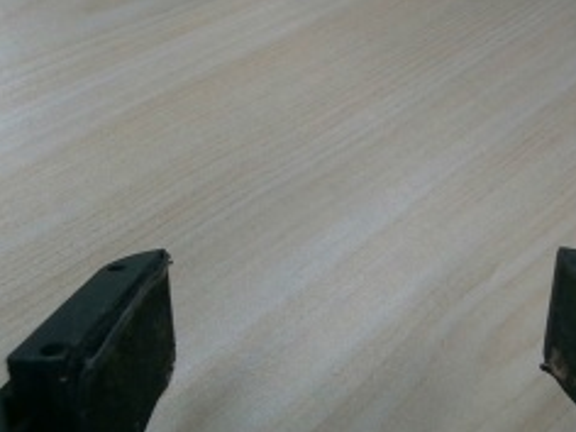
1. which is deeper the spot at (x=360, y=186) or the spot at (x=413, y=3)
The spot at (x=413, y=3)
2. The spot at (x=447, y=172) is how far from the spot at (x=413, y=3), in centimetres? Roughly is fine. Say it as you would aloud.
Nine centimetres
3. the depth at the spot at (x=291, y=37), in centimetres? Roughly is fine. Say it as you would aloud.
Nineteen centimetres
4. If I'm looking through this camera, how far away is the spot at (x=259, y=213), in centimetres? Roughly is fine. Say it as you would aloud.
Fifteen centimetres
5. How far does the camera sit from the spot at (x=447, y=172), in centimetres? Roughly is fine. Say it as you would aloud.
Sixteen centimetres
